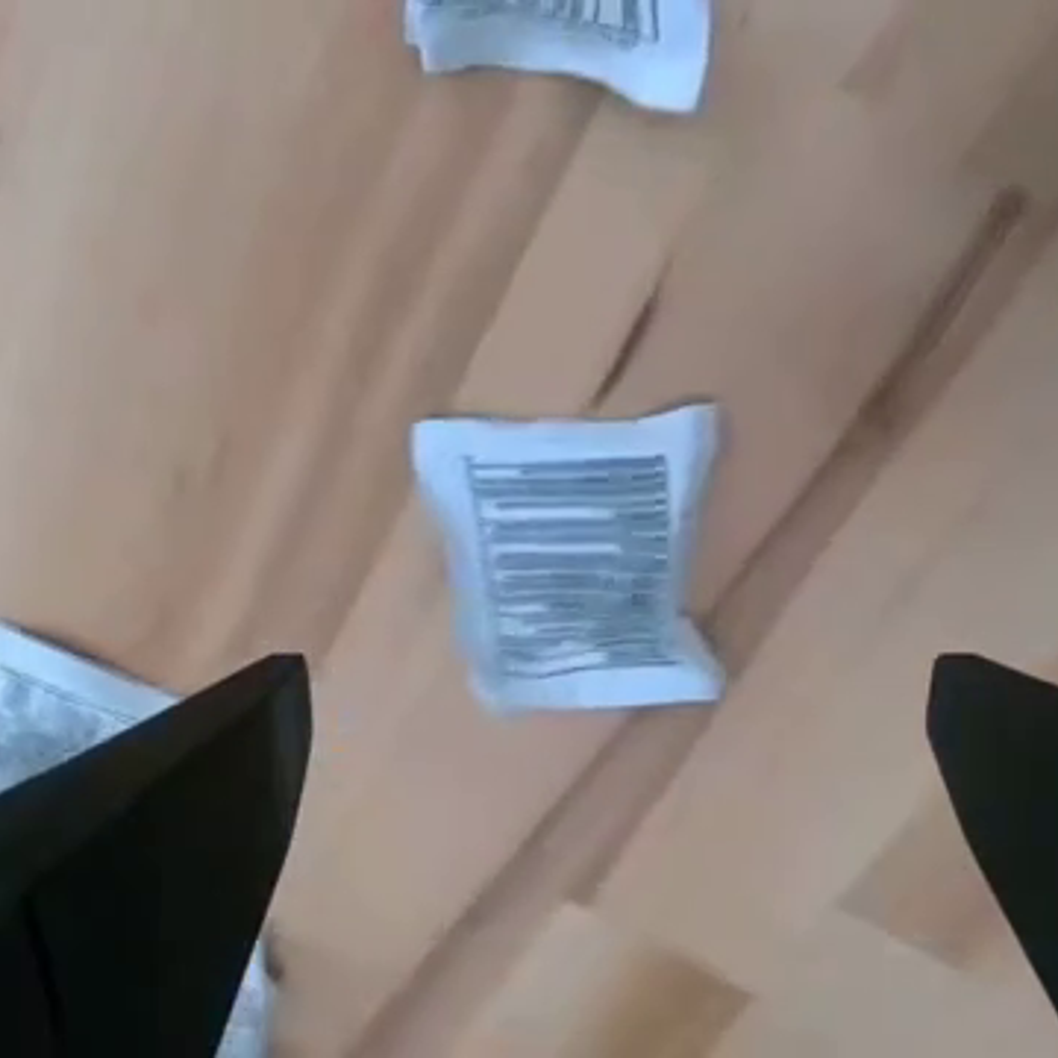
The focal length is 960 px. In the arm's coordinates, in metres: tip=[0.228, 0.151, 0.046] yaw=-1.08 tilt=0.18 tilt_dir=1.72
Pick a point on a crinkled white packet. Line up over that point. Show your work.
Crinkled white packet: pixel (559, 498)
Spot straight below the gripper: (660, 557)
Gap right in the image ≈ -0.017 m
Gap up in the image ≈ 0.010 m
Image right, in the arm's axes = (cos(yaw), sin(yaw)) = (cos(-1.08), sin(-1.08)) = (0.471, -0.882)
Image up, in the arm's axes = (-sin(yaw), cos(yaw)) = (0.882, 0.471)
Move = gap right · image right + gap up · image up = -0.017 · (0.471, -0.882) + 0.010 · (0.882, 0.471) = (0.001, 0.020) m
Goal = tip + move = (0.228, 0.151) + (0.001, 0.020) = (0.229, 0.171) m
Distance to move = √(0.001² + 0.020²) = 0.02002 m
Lined up before moving (within 0.02 m)? 0.02002 ≥ 0.02, so no
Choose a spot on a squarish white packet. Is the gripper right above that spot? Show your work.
Squarish white packet: pixel (627, 45)
Spot straight below the gripper: (660, 557)
Gap right in the image ≈ -0.006 m
Gap up in the image ≈ 0.079 m
Image right, in the arm's axes = (cos(yaw), sin(yaw)) = (cos(-1.08), sin(-1.08)) = (0.471, -0.882)
Image up, in the arm's axes = (-sin(yaw), cos(yaw)) = (0.882, 0.471)
Move = gap right · image right + gap up · image up = -0.006 · (0.471, -0.882) + 0.079 · (0.882, 0.471) = (0.067, 0.043) m
Goal = tip + move = (0.228, 0.151) + (0.067, 0.043) = (0.295, 0.194) m
Distance to move = √(0.067² + 0.043²) = 0.080 m
Lined up (within 0.02 m)? 0.080 ≥ 0.02, so no
